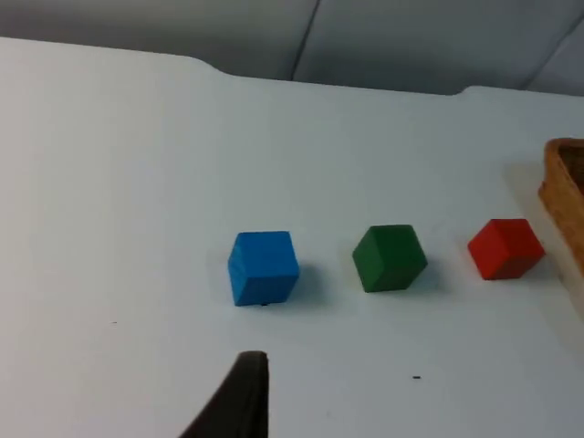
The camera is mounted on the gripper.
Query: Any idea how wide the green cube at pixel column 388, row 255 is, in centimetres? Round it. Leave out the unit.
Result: 7
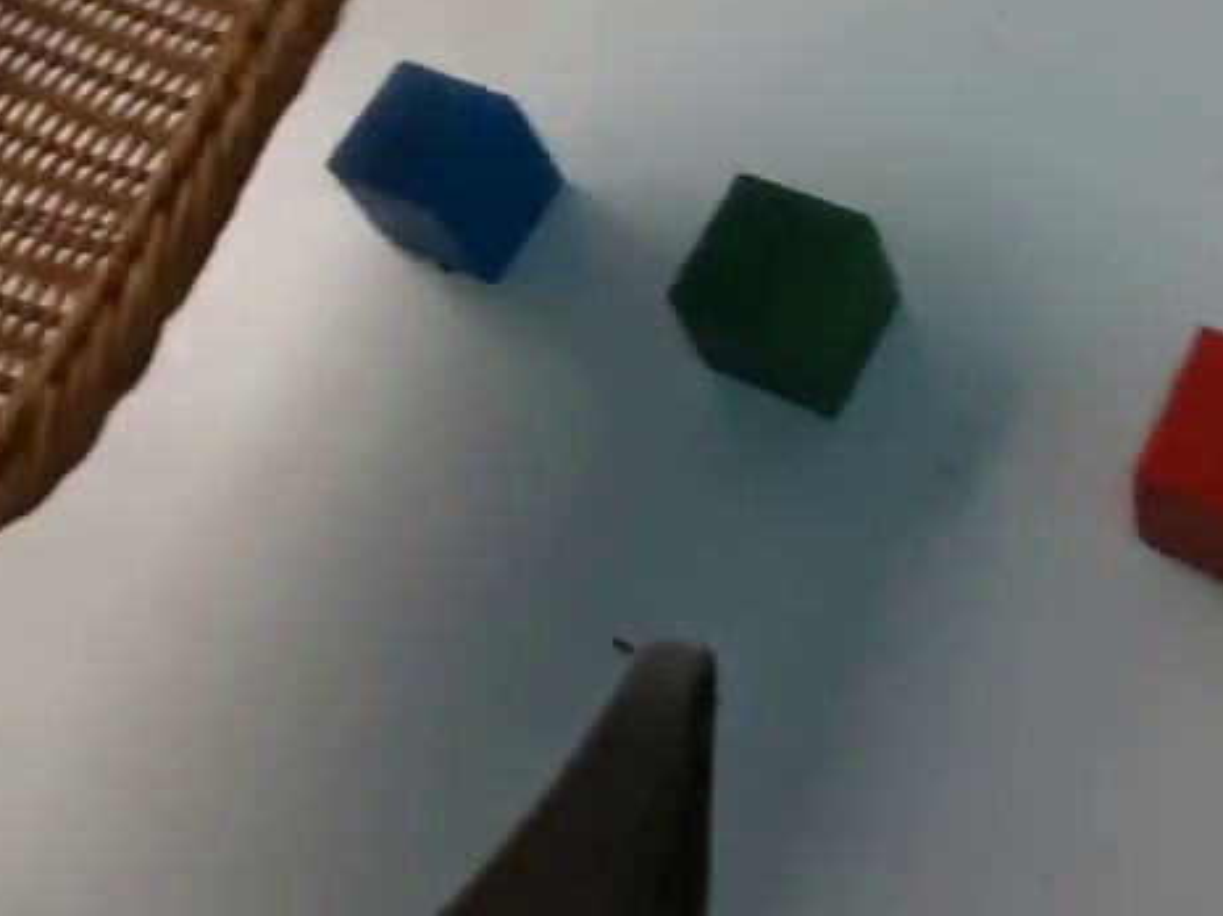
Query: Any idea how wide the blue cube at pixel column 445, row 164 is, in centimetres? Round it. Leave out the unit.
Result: 7
